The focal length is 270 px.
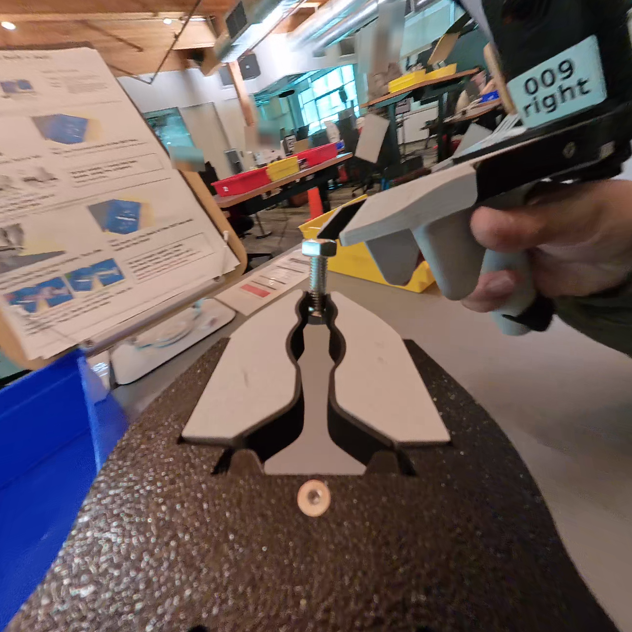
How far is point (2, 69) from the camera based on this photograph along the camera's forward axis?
1.246ft

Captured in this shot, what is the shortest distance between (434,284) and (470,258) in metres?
0.33

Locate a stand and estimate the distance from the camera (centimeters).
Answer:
(85, 188), 38.3 centimeters

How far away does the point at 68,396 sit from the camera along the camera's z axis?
0.35 metres

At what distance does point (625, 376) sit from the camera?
0.24 m

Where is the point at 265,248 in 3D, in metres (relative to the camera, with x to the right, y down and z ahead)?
(-0.645, -0.862, 3.364)

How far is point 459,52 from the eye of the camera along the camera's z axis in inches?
184.28

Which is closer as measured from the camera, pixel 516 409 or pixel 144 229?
pixel 516 409

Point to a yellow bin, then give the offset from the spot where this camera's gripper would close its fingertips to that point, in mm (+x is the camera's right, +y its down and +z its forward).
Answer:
(359, 263), offset (81, -87, 348)

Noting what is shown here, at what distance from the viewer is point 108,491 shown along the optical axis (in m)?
0.05

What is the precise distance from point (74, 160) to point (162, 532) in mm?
538

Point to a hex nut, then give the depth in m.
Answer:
(318, 247), 0.122 m

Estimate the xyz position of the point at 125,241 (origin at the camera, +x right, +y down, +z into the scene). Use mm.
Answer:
(-284, -111, 395)

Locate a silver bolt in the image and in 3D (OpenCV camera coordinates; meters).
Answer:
[318, 273], at (0.001, -0.021, 0.130)

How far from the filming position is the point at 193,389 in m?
0.07

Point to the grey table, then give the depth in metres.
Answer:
(479,359), 0.293 metres

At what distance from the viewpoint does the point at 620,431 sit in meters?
0.20

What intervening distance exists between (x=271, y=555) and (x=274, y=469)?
0.790 feet

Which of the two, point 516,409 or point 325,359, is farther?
point 325,359

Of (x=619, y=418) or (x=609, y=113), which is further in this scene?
(x=619, y=418)

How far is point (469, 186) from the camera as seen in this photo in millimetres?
104

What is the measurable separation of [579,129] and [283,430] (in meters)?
0.15
